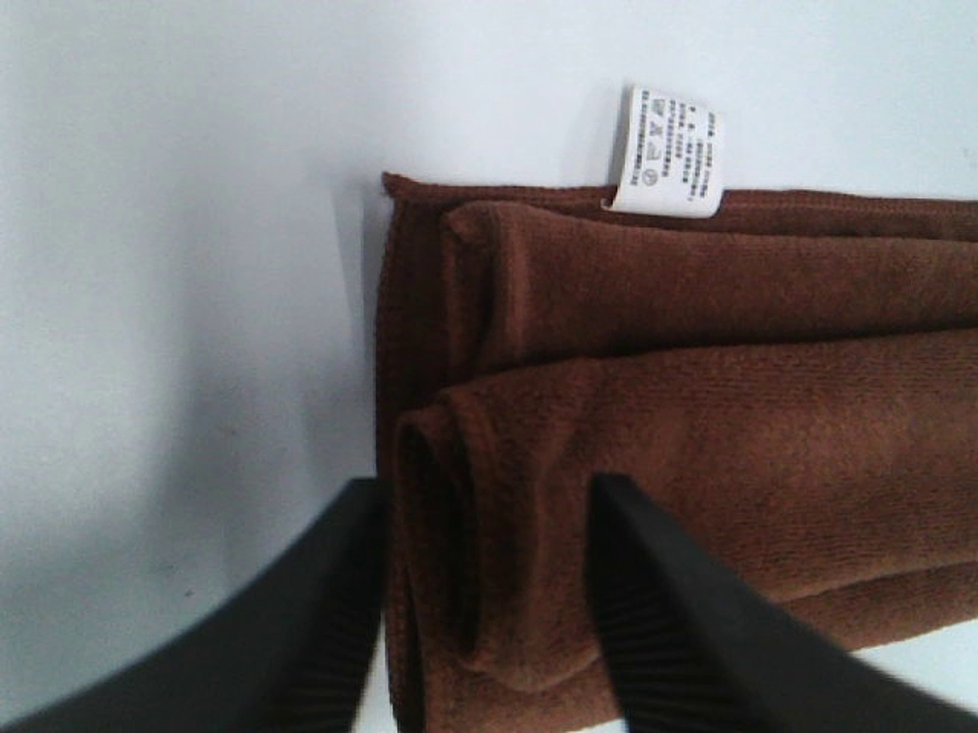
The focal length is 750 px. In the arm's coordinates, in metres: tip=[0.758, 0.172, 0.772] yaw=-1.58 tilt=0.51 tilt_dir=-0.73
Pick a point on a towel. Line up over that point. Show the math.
Towel: pixel (789, 405)
Going straight down, the gripper lands at: (478, 526)
Error right in the picture ≈ 0.073 m
Error up in the picture ≈ 0.018 m
Picture right, in the arm's axes = (cos(yaw), sin(yaw)) = (cos(-1.58), sin(-1.58)) = (-0.009, -1.000)
Picture up, in the arm's axes = (-sin(yaw), cos(yaw)) = (1.000, -0.009)
Move = error right * picture right + error up * picture up = 0.073 * (-0.009, -1.000) + 0.018 * (1.000, -0.009) = (0.017, -0.073) m
New position = tip + move = (0.758, 0.172) + (0.017, -0.073) = (0.775, 0.099) m
Distance to move = sqrt(0.017^2 + (-0.073)^2) = 0.075 m
Lined up before the move (within 0.02 m)? 0.075 >= 0.02, so no
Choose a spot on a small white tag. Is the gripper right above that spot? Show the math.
Small white tag: pixel (670, 171)
Going straight down, the gripper lands at: (478, 526)
Error right in the picture ≈ 0.061 m
Error up in the picture ≈ 0.072 m
Picture right, in the arm's axes = (cos(yaw), sin(yaw)) = (cos(-1.58), sin(-1.58)) = (-0.009, -1.000)
Picture up, in the arm's axes = (-sin(yaw), cos(yaw)) = (1.000, -0.009)
Move = error right * picture right + error up * picture up = 0.061 * (-0.009, -1.000) + 0.072 * (1.000, -0.009) = (0.071, -0.062) m
New position = tip + move = (0.758, 0.172) + (0.071, -0.062) = (0.829, 0.110) m
Distance to move = sqrt(0.071^2 + (-0.062)^2) = 0.094 m
Lined up (within 0.02 m)? 0.094 >= 0.02, so no
